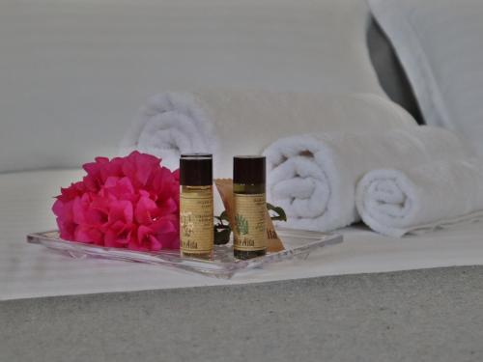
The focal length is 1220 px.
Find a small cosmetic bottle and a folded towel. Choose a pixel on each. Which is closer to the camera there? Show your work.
Small cosmetic bottle: at (249, 207), depth ~ 95.9 cm
Folded towel: at (248, 121), depth ~ 118.5 cm
Compare the depths: 95.9 < 118.5
Closer to the camera: small cosmetic bottle
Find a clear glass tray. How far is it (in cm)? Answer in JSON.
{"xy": [213, 266], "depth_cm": 92.3}
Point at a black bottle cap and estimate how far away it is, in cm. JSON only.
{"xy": [248, 169], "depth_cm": 95.4}
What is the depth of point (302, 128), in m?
1.232
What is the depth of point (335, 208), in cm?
110.8
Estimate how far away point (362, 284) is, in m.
0.907
